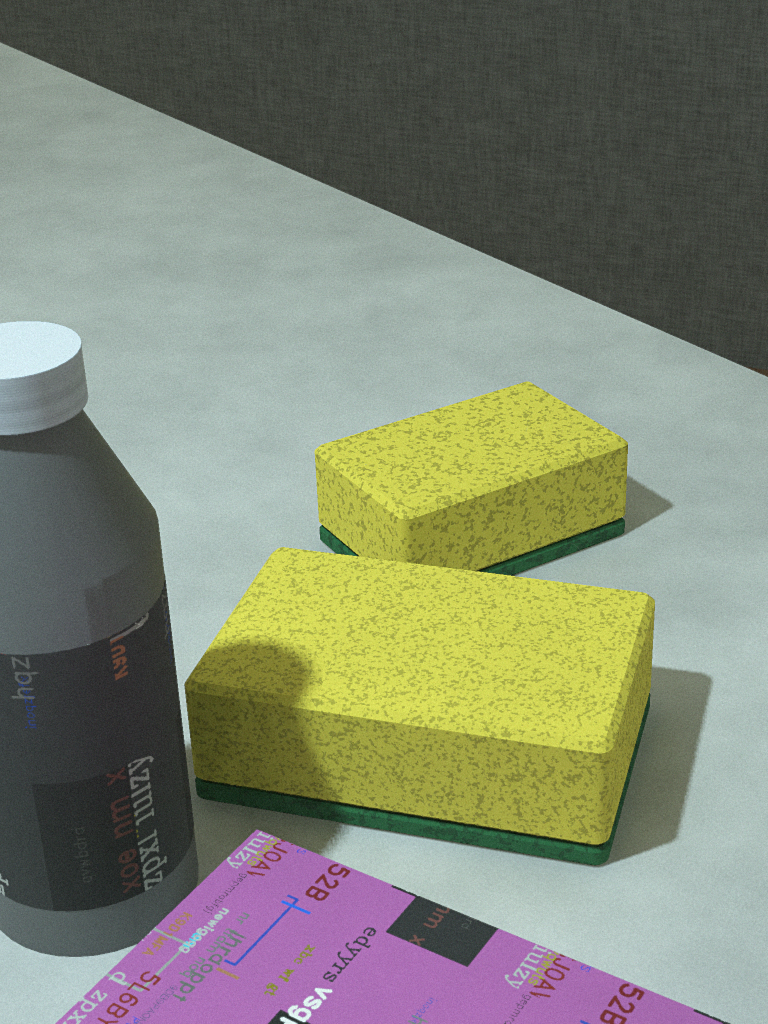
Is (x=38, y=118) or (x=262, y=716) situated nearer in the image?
(x=262, y=716)

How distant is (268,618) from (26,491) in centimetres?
12.4

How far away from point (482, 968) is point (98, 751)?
100mm

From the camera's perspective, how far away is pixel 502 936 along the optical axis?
1.215 feet

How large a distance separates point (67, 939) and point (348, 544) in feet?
0.62

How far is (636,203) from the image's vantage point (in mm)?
2818

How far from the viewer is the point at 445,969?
36.3 centimetres

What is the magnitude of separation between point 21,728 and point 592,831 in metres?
0.15

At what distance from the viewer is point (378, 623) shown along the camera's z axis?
473 mm

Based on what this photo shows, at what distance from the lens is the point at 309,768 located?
1.484ft

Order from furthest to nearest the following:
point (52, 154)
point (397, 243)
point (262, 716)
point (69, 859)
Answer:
point (52, 154)
point (397, 243)
point (262, 716)
point (69, 859)

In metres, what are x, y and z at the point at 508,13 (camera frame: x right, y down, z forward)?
(0.201, -0.804, 2.763)

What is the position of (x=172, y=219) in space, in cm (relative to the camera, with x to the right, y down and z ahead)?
(-10.8, -14.9, 87.1)

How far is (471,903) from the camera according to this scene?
431 millimetres

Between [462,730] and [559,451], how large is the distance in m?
0.15

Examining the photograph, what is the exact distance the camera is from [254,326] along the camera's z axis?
75.0 centimetres

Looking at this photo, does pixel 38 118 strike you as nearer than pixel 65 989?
No

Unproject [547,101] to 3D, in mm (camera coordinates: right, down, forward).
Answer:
(268, -672, 2804)

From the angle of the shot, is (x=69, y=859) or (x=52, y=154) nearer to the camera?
(x=69, y=859)

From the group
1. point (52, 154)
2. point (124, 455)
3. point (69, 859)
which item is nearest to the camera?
point (69, 859)

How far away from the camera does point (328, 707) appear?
44.1 centimetres

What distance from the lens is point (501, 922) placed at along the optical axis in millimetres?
425

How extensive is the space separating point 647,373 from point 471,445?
15.4cm
